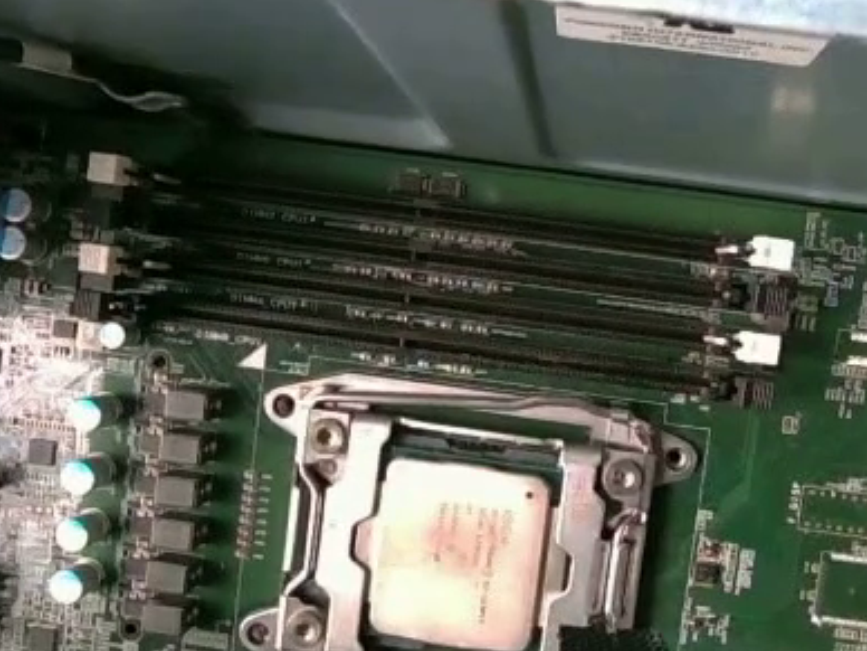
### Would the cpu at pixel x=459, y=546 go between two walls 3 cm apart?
No

